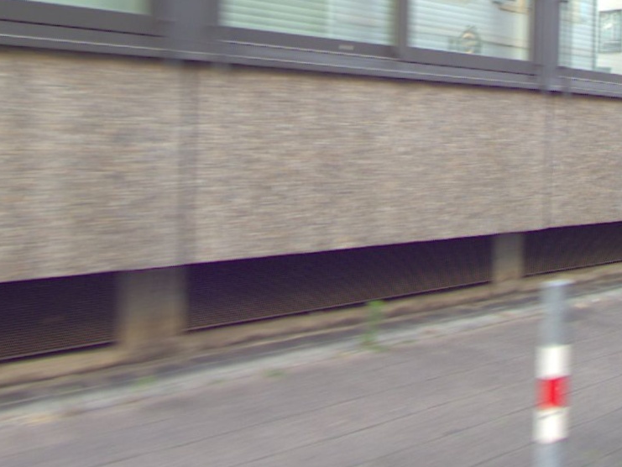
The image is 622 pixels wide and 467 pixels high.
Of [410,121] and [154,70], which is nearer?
[154,70]

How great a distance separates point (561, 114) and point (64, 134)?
432 centimetres

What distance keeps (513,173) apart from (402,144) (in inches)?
50.7

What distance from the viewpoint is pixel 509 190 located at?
644cm

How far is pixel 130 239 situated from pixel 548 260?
14.4 ft

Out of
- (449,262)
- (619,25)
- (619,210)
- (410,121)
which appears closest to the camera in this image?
(410,121)

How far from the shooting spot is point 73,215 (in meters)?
4.17

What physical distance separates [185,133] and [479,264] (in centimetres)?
322

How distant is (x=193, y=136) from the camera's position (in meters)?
4.58

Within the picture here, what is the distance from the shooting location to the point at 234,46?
466cm

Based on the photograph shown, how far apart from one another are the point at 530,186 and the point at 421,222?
4.24 feet

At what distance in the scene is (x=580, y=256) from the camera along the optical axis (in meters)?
7.84

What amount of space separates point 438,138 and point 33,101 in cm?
294

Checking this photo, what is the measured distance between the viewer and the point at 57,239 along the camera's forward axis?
163 inches

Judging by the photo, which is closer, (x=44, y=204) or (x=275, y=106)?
(x=44, y=204)

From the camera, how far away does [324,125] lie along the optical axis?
518 centimetres

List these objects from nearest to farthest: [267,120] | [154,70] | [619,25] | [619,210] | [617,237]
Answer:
[154,70], [267,120], [619,210], [617,237], [619,25]

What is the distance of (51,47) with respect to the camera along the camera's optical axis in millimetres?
3966

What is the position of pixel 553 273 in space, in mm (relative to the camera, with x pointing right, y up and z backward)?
(2178, -332, -7541)

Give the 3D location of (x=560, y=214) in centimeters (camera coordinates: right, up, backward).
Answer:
(207, 16, -691)

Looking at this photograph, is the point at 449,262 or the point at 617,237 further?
the point at 617,237

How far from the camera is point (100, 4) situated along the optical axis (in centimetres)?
412

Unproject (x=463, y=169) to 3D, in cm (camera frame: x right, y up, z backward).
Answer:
(112, 46, -605)
